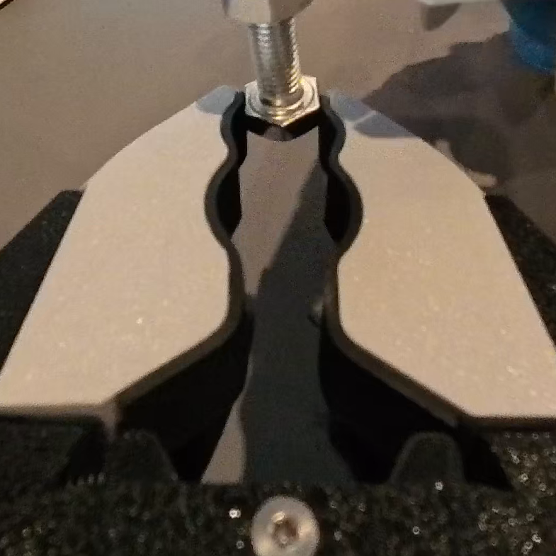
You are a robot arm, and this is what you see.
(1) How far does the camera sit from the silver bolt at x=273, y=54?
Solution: I'd estimate 10.4 cm.
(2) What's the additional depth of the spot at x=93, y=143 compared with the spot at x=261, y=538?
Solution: 17.1 cm more distance.
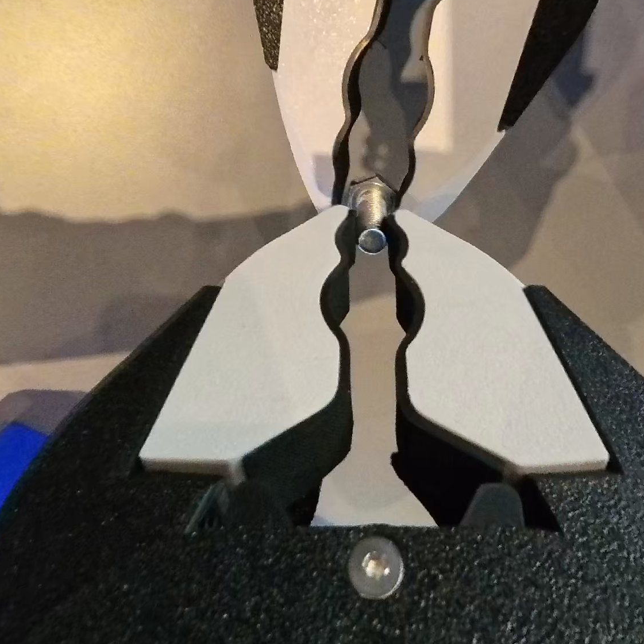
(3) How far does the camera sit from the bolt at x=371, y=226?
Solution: I'd estimate 13.5 cm.
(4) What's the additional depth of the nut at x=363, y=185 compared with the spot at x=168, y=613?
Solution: 9.9 cm more distance.
